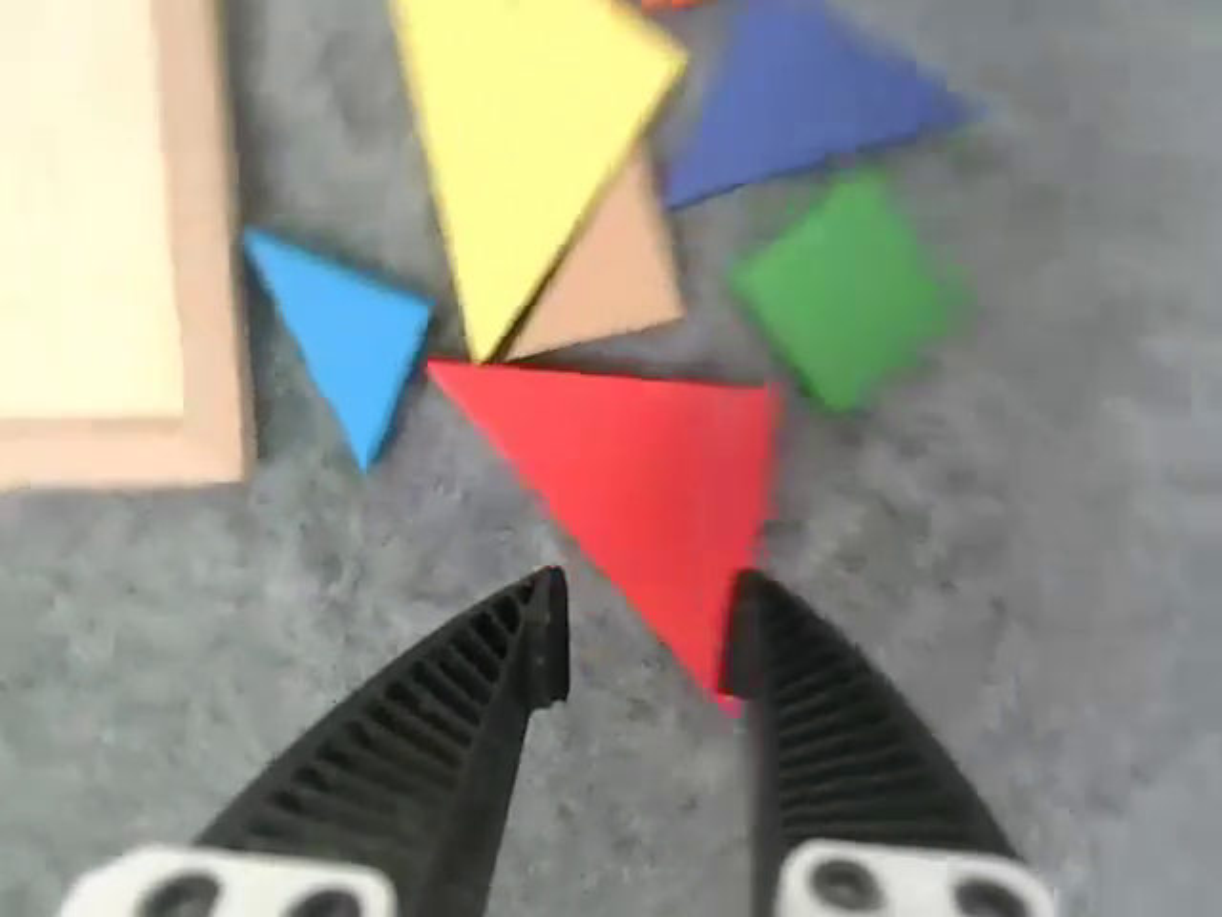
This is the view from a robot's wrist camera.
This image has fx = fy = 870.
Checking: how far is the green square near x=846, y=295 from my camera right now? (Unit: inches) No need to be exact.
7 in
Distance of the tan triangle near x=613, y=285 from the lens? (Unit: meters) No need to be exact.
0.18 m
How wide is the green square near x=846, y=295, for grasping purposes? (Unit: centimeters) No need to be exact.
4 cm
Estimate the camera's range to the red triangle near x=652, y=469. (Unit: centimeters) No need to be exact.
18 cm
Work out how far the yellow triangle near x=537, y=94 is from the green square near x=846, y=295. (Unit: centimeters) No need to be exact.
7 cm
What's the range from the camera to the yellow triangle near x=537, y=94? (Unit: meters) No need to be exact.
0.17 m
